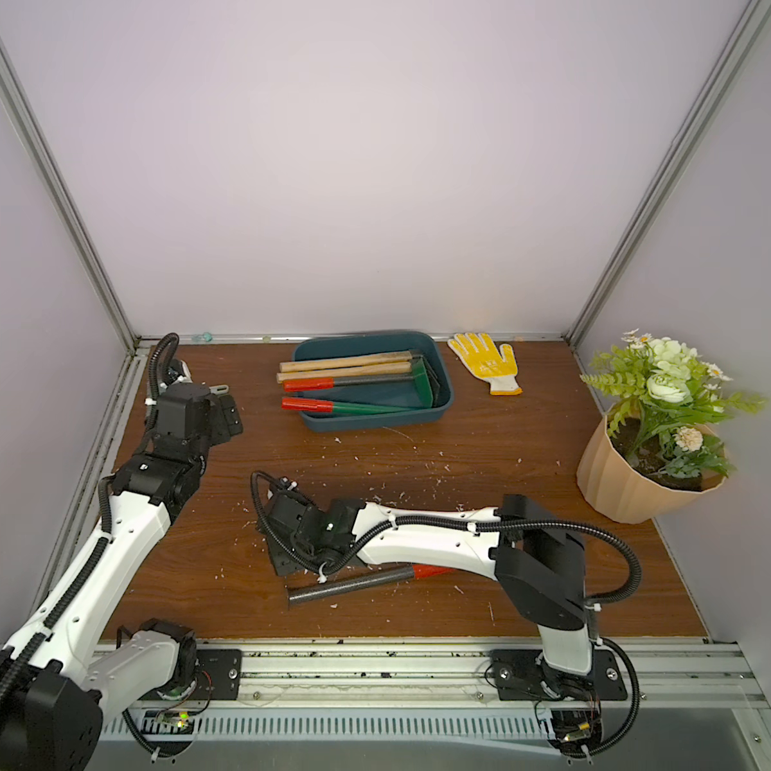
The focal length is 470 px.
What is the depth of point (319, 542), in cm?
59.2
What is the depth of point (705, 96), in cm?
80.1
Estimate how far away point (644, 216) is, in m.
0.96
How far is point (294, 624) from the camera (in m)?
0.80
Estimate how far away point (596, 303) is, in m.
1.14
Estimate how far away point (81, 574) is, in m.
0.45
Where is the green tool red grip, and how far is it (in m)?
(423, 390), 1.053 m
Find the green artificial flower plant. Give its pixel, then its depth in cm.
(665, 403), 73.8 cm
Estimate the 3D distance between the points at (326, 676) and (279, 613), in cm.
12.3
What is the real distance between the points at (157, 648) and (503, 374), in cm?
92.5
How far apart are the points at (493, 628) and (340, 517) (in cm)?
41.0
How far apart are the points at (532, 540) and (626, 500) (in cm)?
44.1
